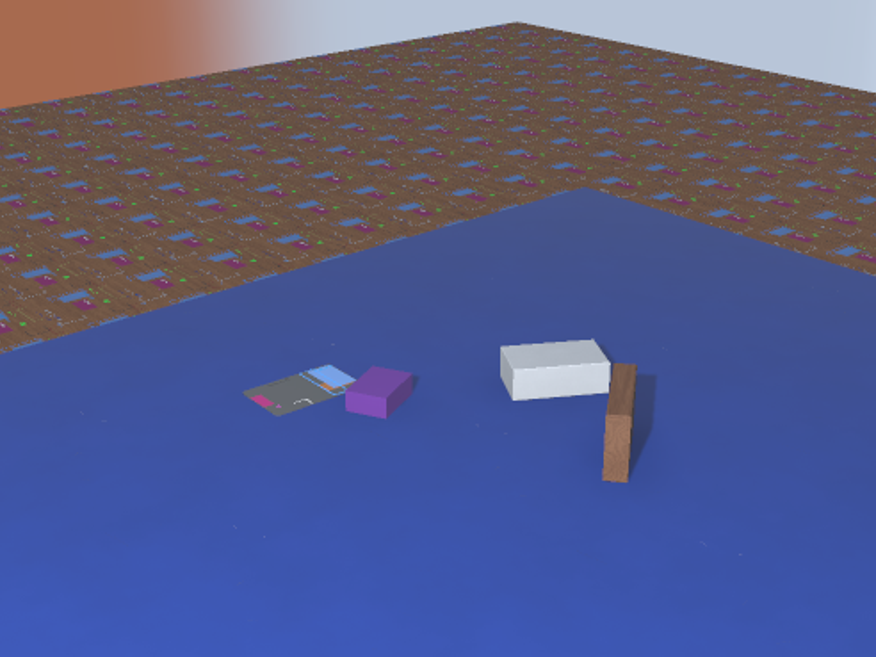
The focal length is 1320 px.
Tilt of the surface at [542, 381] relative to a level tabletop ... 90 deg
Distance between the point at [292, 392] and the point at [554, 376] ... 21.1 centimeters
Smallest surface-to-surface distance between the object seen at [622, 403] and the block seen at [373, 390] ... 16.4 centimeters
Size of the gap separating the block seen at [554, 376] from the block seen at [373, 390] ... 7.6 centimeters
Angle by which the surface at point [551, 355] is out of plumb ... 90 deg
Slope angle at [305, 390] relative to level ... 0 deg
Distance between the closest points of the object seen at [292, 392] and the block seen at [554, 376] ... 11.3 centimeters
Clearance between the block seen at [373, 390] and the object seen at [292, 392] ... 0.6 centimeters
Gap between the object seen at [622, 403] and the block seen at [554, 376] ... 5.3 centimeters
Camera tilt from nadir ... 67 deg
